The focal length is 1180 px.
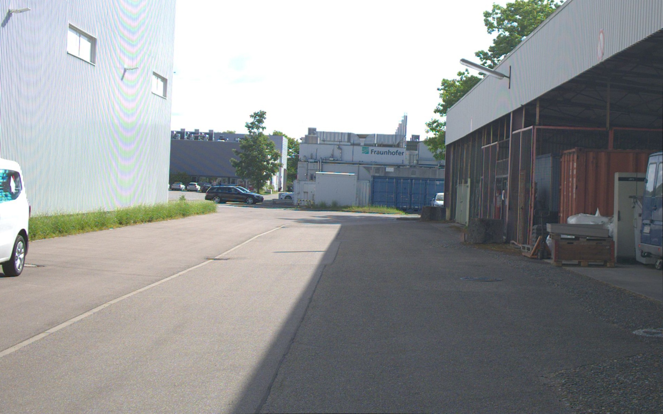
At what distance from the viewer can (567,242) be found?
24.1m

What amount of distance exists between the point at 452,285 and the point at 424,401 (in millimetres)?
10401

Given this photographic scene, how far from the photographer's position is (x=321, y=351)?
1126 centimetres

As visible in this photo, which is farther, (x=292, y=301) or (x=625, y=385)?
(x=292, y=301)

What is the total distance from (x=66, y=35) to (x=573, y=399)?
104 feet

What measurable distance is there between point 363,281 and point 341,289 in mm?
1451

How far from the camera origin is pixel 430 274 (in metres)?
21.1

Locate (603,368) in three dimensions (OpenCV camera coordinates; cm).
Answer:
(241, 145, 1039)

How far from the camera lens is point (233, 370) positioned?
989 cm

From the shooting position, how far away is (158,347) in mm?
11374

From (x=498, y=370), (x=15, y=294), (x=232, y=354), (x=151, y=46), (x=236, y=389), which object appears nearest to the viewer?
(x=236, y=389)

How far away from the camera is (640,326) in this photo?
13.7 m

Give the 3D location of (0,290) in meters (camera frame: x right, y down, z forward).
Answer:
(-4.47, 1.18, 16.06)

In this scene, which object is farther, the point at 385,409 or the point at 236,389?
the point at 236,389

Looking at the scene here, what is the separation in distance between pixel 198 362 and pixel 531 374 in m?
2.87

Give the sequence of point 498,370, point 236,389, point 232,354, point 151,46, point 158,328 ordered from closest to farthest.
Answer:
point 236,389
point 498,370
point 232,354
point 158,328
point 151,46

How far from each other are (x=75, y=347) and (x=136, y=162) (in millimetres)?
39429

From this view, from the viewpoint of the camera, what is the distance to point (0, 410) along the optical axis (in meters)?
8.26

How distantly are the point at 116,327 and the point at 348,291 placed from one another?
5436 mm

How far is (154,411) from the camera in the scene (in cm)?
811

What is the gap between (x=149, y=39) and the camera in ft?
171

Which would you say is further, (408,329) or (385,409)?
(408,329)

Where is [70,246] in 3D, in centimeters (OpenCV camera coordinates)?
(-577, 96, 2637)
